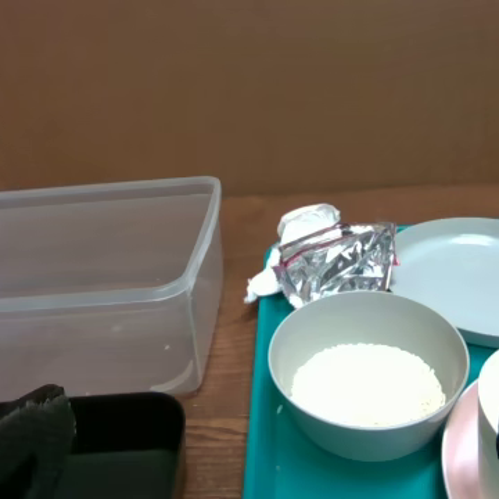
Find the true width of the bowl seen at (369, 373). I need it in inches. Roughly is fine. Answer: 5 in.
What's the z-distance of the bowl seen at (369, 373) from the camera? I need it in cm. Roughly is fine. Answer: 31 cm.
